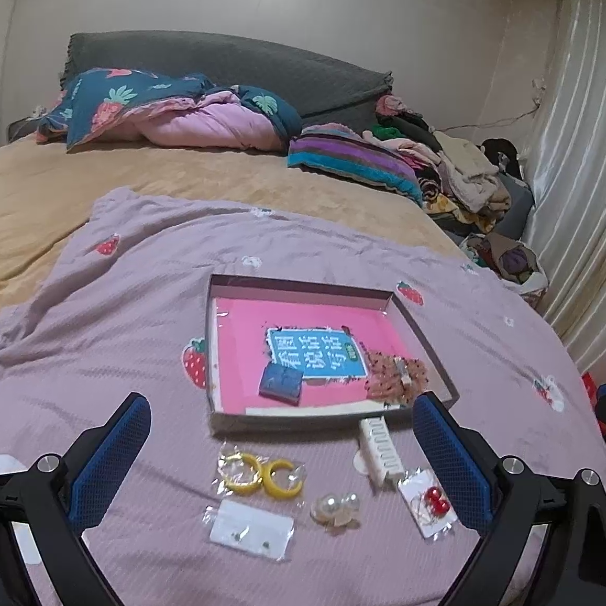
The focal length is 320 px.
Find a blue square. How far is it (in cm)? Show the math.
Location: (281, 382)
Edges: (262, 377), (301, 388)
Size in pixels = √((301 − 262)² + (388 − 377)²) = 41 px
Physical size ≈ 4.4 cm
Depth = focal length × physical size / size in pixels = 320 × 4.4 / 41 = 34.3 cm
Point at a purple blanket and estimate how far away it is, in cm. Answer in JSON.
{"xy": [109, 326], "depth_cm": 35.8}
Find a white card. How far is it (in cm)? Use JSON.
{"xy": [240, 526], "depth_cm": 22.1}
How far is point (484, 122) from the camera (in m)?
1.81
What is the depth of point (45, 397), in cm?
26.3
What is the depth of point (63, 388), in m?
0.28
